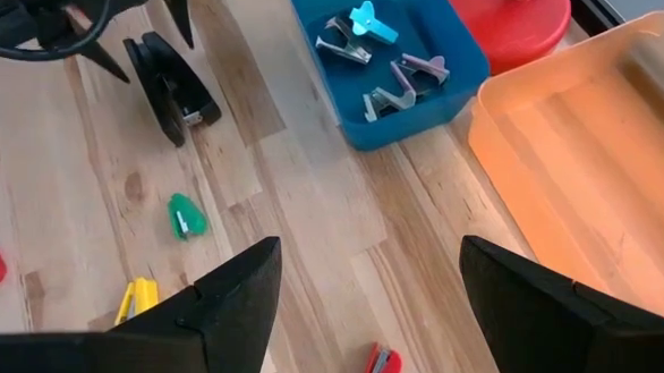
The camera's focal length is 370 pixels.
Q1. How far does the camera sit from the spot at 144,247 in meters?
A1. 0.331

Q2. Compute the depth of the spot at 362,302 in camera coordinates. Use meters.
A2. 0.300

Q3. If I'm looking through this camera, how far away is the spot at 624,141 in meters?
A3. 0.322

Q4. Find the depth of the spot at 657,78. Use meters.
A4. 0.317

